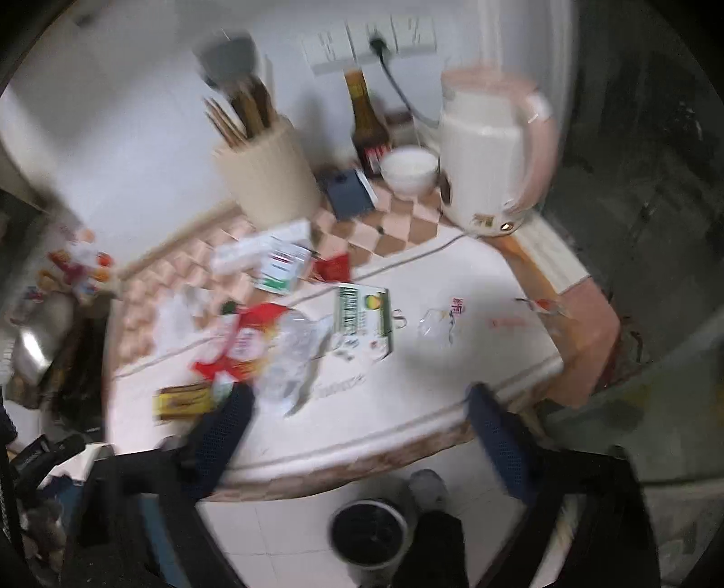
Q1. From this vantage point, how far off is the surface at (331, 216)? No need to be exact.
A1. From where the picture was taken, the surface at (331, 216) is about 499 mm away.

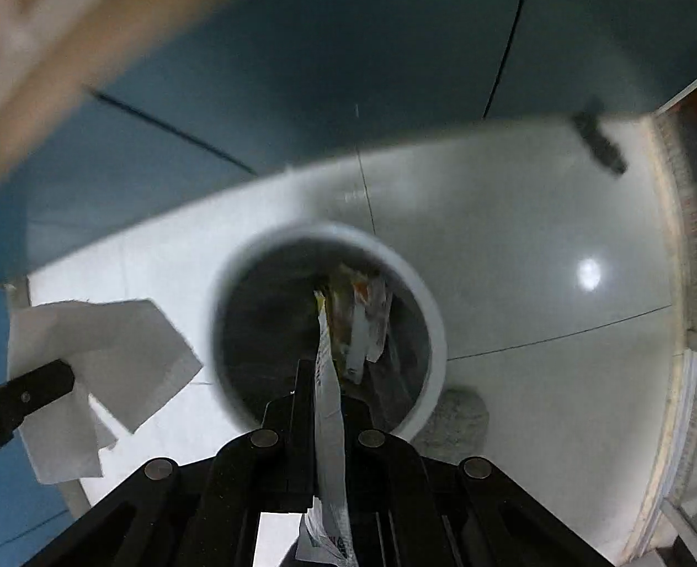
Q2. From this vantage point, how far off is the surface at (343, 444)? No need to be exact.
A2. From where the picture was taken, the surface at (343, 444) is about 81 mm away.

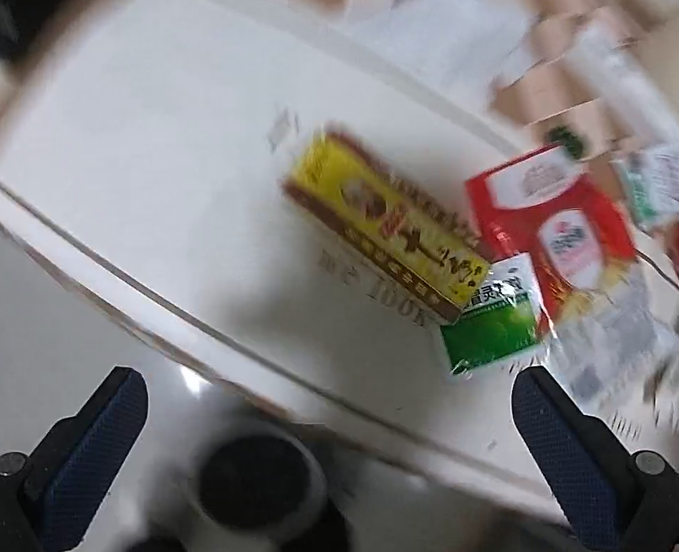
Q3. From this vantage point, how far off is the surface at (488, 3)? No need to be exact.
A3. From where the picture was taken, the surface at (488, 3) is about 344 mm away.

